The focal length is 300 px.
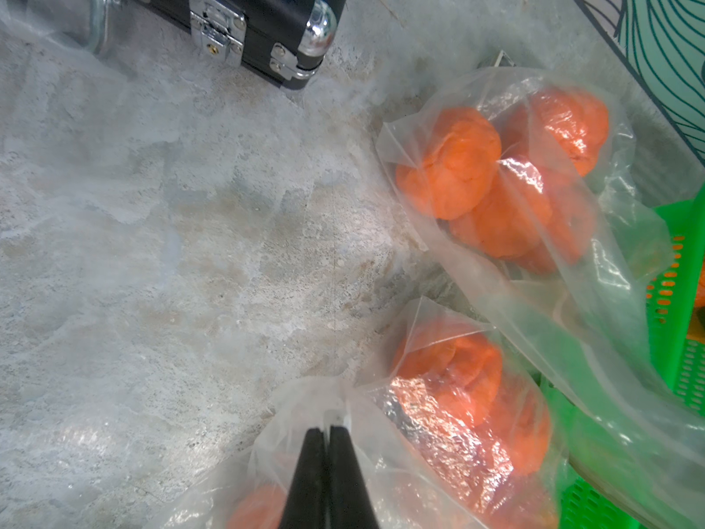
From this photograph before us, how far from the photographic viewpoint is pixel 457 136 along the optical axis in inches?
7.28

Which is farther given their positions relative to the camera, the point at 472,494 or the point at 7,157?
the point at 472,494

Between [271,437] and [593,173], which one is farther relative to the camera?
[593,173]

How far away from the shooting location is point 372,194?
0.750ft

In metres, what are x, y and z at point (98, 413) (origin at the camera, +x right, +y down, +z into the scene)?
(-0.147, 0.081, 0.157)

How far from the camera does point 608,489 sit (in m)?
0.213

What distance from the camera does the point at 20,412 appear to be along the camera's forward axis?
14.1 cm

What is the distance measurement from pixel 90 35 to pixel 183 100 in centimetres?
5.0

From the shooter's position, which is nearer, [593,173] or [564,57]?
[593,173]

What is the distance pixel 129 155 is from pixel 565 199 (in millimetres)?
270

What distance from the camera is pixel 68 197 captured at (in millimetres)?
146

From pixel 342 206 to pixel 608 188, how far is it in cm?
21.2

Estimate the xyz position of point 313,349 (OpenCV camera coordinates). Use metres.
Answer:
(-0.029, 0.059, 0.214)

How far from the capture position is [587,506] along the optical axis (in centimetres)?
24.6

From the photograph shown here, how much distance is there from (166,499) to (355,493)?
18.5 cm

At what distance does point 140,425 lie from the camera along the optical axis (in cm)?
16.6

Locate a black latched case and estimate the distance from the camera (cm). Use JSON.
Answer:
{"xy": [269, 23], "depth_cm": 13.7}

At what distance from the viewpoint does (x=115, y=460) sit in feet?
0.529
